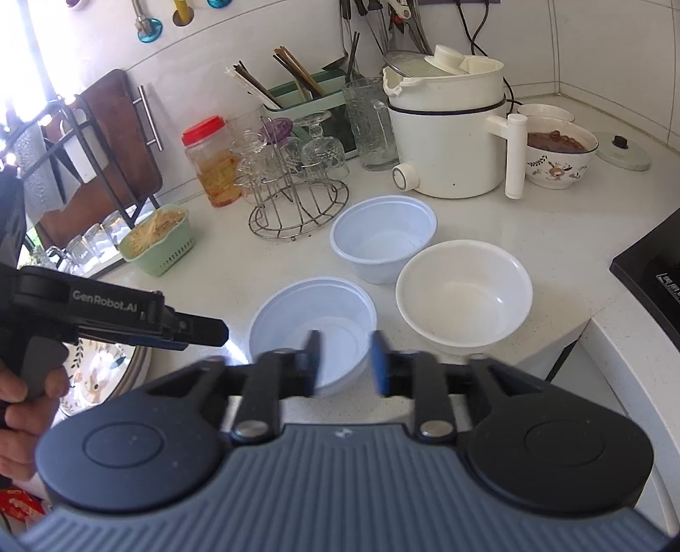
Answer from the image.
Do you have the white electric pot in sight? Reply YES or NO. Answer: YES.
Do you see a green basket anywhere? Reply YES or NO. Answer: YES.
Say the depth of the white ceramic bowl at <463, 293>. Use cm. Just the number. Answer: 29.7
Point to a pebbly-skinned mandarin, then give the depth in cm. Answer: No pebbly-skinned mandarin visible.
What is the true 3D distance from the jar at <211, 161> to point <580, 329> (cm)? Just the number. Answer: 63.0
